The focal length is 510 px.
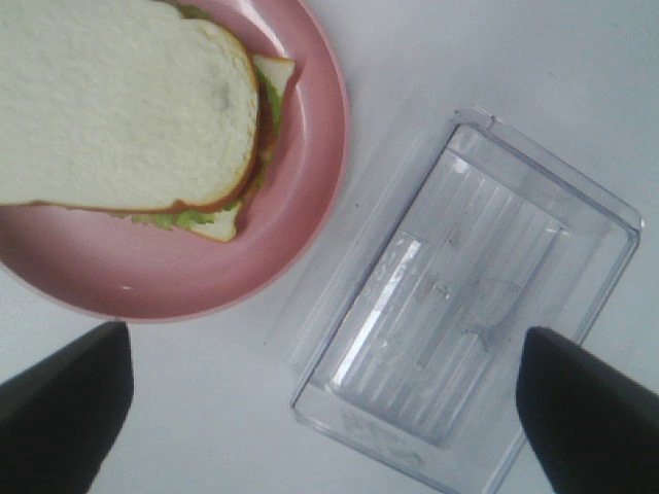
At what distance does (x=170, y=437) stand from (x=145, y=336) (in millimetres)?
65

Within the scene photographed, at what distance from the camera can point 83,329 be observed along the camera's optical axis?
30.1 cm

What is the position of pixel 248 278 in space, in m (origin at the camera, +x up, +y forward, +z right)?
(-0.029, 0.297, -0.047)

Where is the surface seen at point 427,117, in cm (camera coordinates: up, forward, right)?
(6.9, 32.5, 6.2)

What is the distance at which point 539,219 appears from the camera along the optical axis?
0.345 metres

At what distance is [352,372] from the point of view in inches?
13.04

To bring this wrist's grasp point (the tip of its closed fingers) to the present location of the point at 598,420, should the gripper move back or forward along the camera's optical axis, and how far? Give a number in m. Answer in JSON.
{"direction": "back", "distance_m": 0.028}

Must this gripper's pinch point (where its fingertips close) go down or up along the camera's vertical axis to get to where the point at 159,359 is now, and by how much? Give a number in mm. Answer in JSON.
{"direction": "down", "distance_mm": 48}

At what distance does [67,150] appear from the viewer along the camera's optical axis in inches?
9.62

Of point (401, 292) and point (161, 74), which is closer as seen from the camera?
point (161, 74)

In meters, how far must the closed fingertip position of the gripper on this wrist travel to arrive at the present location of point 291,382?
0.217

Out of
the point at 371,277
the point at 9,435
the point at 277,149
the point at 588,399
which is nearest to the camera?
the point at 9,435

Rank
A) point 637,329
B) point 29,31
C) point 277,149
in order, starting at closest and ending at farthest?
point 29,31 → point 277,149 → point 637,329

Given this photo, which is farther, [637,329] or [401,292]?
[637,329]

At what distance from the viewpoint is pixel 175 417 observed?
31.5 centimetres

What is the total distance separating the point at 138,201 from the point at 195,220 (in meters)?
0.033

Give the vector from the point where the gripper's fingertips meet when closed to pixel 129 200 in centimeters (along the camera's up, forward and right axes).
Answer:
(4.5, 13.1, -9.8)

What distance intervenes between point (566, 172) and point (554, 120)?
4.9 cm

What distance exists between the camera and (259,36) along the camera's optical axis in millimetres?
297

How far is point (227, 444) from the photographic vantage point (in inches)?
12.66

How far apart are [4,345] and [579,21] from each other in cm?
40.3

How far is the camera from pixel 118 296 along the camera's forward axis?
286mm

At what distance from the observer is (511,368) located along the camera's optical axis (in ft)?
1.157

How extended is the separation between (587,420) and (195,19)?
0.838ft

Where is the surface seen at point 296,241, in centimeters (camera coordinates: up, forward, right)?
(-0.8, 29.6, -1.9)

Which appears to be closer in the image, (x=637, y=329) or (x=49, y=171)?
(x=49, y=171)
